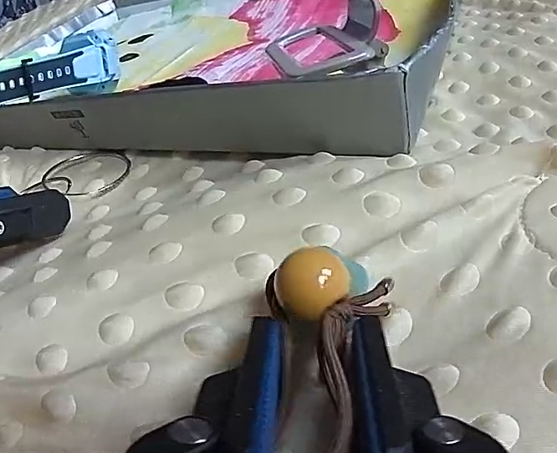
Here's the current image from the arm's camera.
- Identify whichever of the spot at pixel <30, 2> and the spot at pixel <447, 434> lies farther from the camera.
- The spot at pixel <30, 2>
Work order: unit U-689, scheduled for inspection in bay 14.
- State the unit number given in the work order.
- Unit U-689
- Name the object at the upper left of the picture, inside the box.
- It looks like a light blue watch or wristband with a dark strap.
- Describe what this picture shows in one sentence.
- A gripper's dark jaws are at a shiny orange-yellow bead with brown cord on a cream, dimpled fabric, with a grey-sided box or tray holding a few items behind it.
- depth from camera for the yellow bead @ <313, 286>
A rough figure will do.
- ~119 mm
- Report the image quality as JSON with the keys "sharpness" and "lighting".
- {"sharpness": "somewhat soft", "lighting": "indoor, with a bright reflection on the bead"}
